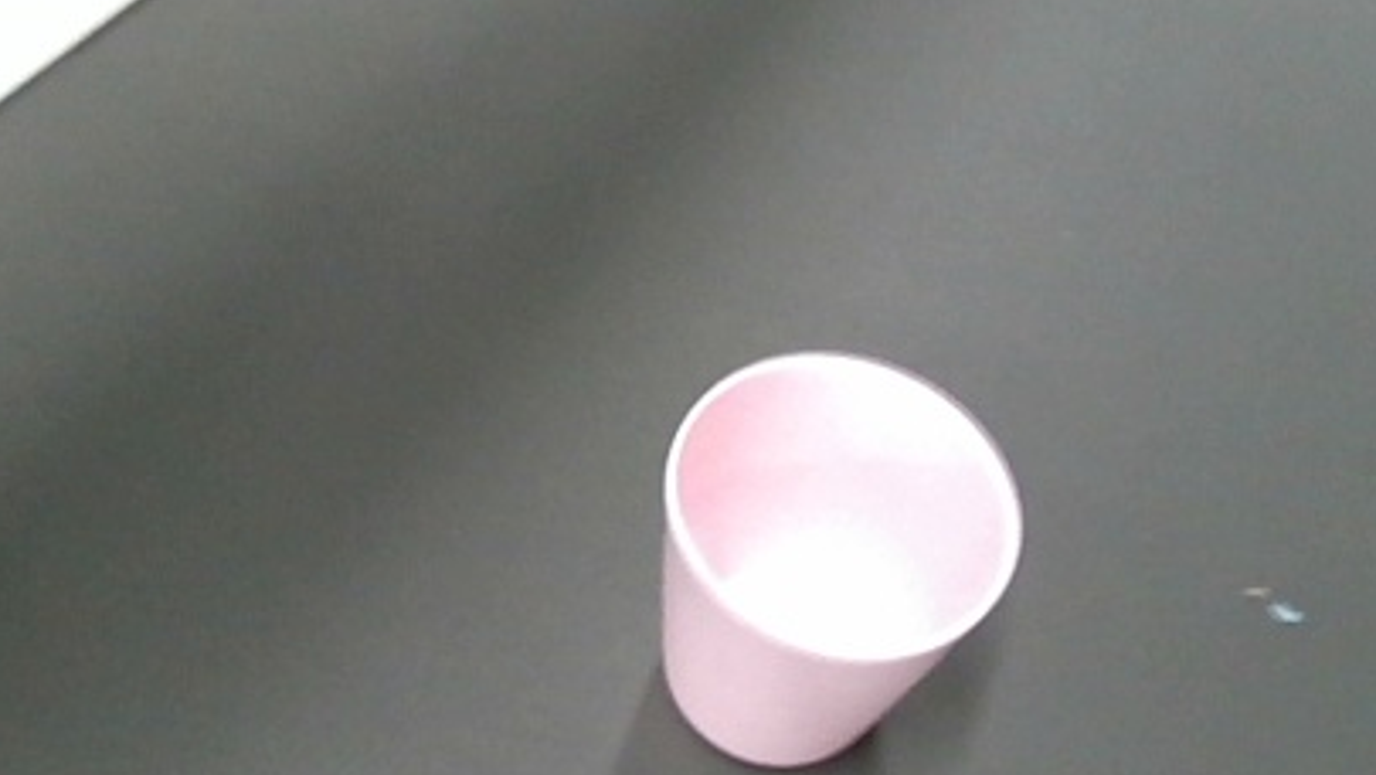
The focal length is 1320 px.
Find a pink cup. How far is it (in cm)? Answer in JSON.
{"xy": [844, 508], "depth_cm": 32.9}
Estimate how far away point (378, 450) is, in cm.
37.2
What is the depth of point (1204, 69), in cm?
52.8
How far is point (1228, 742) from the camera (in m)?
0.345
